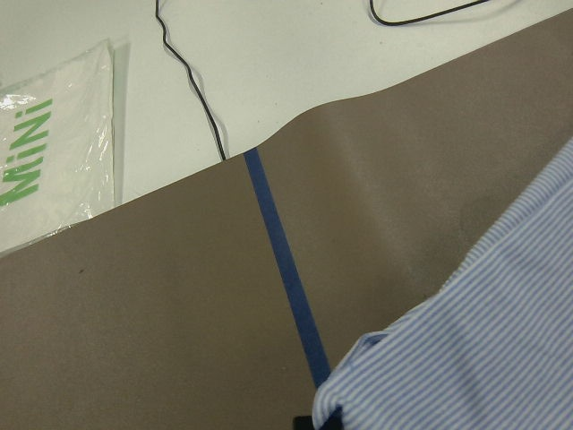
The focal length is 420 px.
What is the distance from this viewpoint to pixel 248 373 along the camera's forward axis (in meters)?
0.217

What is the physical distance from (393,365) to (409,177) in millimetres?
114

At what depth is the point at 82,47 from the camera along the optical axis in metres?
0.596

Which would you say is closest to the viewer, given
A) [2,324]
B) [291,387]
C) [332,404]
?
[332,404]

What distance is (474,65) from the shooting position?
26.1 centimetres

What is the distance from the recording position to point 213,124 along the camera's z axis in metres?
0.443

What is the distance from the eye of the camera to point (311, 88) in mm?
437

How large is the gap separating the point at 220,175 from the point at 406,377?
17.5cm

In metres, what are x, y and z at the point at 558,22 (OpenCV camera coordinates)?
(0.168, -0.121, 0.256)

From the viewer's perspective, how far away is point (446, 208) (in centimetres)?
22.5

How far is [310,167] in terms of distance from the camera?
26.2 cm

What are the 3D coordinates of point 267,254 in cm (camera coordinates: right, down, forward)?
(-1.2, 2.2, 24.5)

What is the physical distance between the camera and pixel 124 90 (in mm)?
524

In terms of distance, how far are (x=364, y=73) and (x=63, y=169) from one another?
1.175 feet

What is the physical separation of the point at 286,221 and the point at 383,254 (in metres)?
0.061

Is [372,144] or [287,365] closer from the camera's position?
[287,365]

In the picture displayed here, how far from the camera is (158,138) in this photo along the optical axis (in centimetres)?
46.7

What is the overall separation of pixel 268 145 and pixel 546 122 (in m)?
0.164

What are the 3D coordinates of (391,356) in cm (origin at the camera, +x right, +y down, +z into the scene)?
(4.1, 5.5, 16.5)

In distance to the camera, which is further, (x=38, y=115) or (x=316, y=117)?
(x=38, y=115)

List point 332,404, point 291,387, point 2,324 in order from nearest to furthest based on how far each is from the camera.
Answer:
point 332,404 → point 291,387 → point 2,324

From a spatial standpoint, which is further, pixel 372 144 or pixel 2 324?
pixel 2 324

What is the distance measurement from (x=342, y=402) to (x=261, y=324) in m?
0.079
